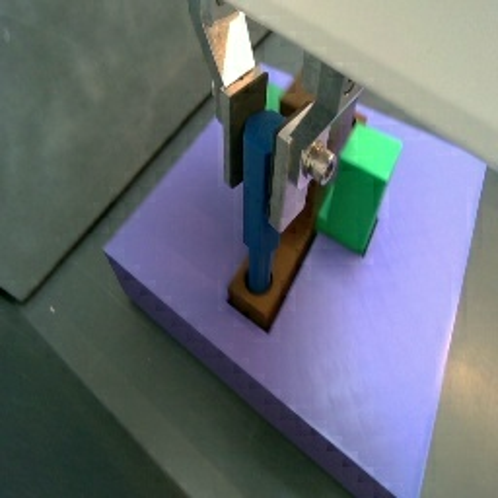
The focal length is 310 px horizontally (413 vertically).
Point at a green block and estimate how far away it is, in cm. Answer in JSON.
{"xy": [349, 211], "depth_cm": 20.3}
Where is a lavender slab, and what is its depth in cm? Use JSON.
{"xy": [351, 368], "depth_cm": 18.2}
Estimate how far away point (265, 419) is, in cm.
22.1
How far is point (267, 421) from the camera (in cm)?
22.0
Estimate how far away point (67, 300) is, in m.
0.27
